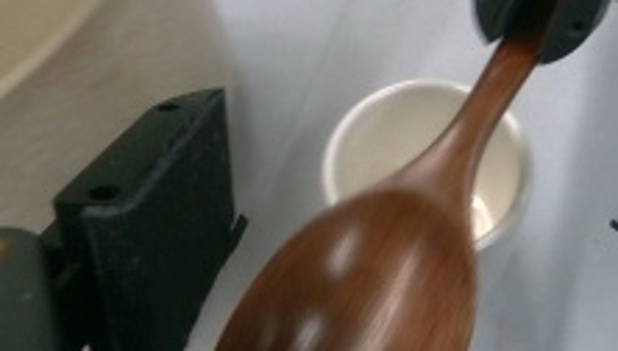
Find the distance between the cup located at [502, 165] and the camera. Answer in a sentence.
It's about 18.6 cm away.
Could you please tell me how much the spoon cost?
Sorry, the photo can't show that.
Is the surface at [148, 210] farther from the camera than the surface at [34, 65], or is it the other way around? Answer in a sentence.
It's the surface at [34, 65].
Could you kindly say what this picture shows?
It shows a dark gripper holding a shiny brown wooden spoon above a small off-white cup on a pale surface.
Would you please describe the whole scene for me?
A glossy brown wooden spoon is held by its handle in a dark gripper, with its bowl towards the bottom of the view. Behind it, a small off-white cup stands on a pale greyish surface. Another dark gripper part is on the left, and the curved edge of a cream-coloured object shows in the top left corner.
